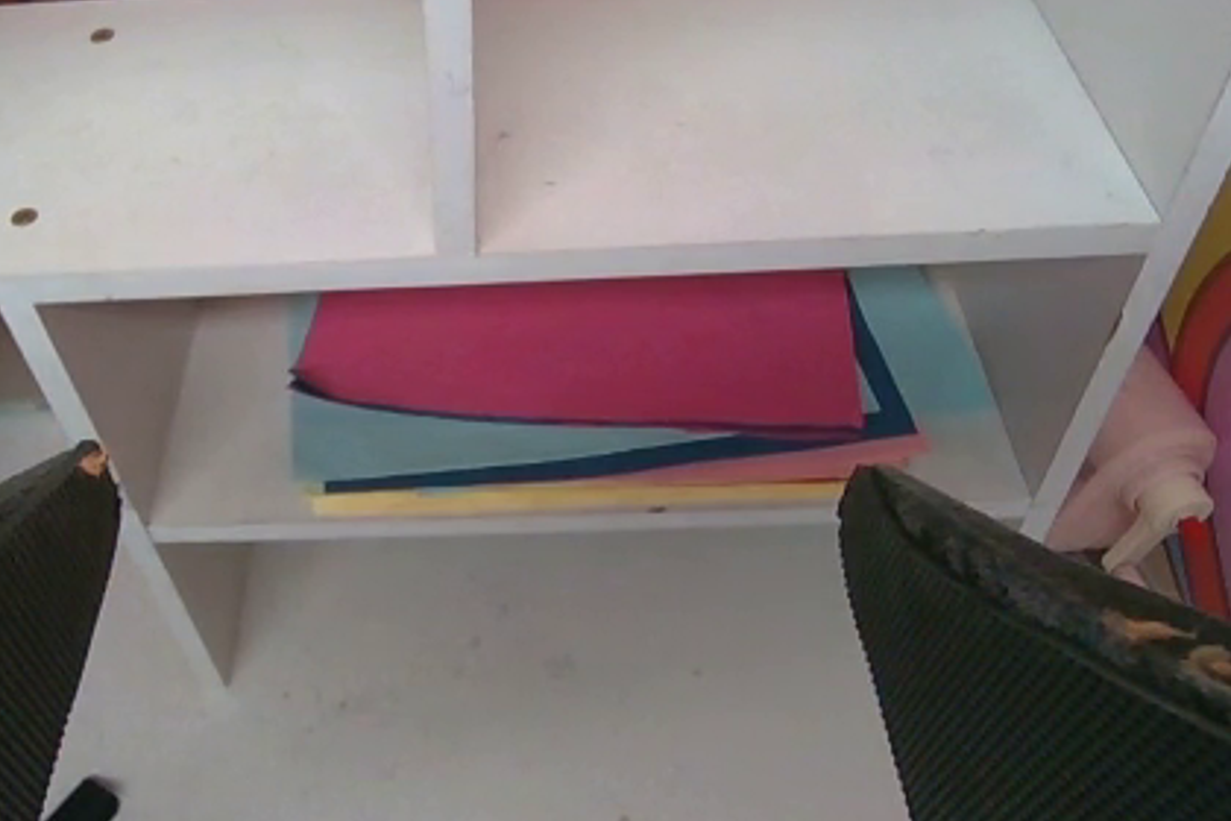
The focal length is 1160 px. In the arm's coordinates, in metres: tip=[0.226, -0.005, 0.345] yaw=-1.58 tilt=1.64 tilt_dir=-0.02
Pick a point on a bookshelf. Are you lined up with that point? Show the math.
Bookshelf: at (1009, 112)
Spot straight below the gripper: below the image
Gap right in the image ≈ 0.146 m
Gap up in the image ≈ 0.194 m
Image right, in the arm's axes = (cos(yaw), sin(yaw)) = (cos(-1.58), sin(-1.58)) = (-0.009, -1.000)
Image up, in the arm's axes = (-sin(yaw), cos(yaw)) = (1.000, -0.009)
Move = gap right · image right + gap up · image up = 0.146 · (-0.009, -1.000) + 0.194 · (1.000, -0.009) = (0.193, -0.148) m
Target = tip + move = (0.226, -0.005) + (0.193, -0.148) = (0.419, -0.153) m
Length of the move = √(0.193² + (-0.148)²) = 0.243 m
Lined up (within 0.02 m)? 0.243 ≥ 0.02, so no
